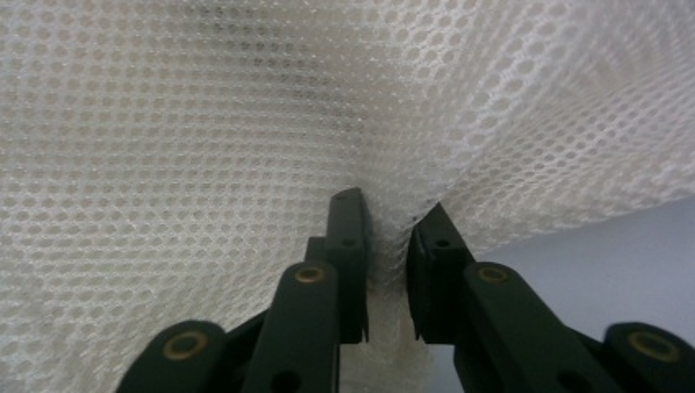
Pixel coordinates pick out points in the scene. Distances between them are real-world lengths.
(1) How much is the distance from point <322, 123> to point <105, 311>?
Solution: 93 mm.
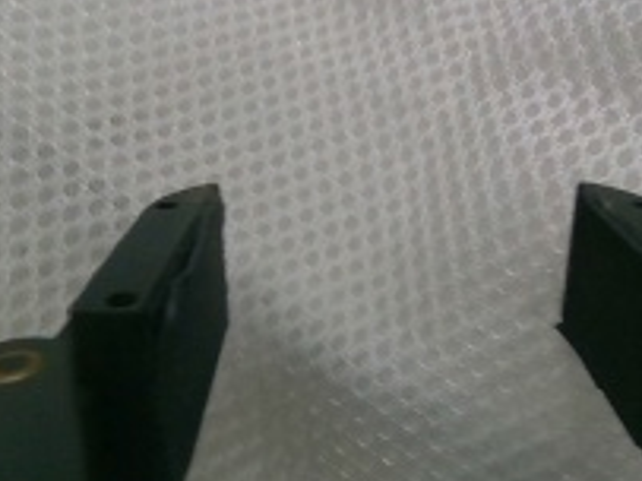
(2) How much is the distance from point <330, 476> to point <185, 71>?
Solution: 110 mm.
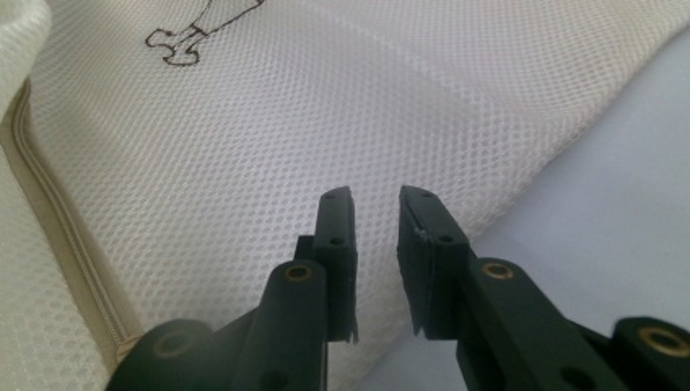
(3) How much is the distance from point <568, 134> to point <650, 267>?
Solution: 58 mm.
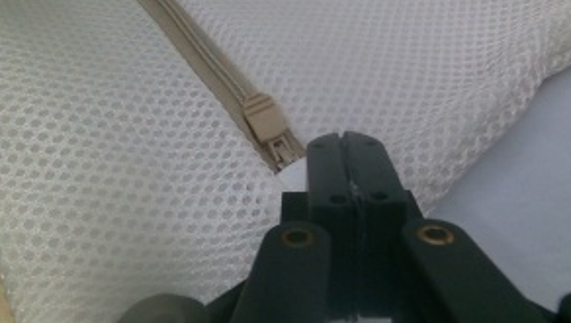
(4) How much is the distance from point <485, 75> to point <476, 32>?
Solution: 32 mm.
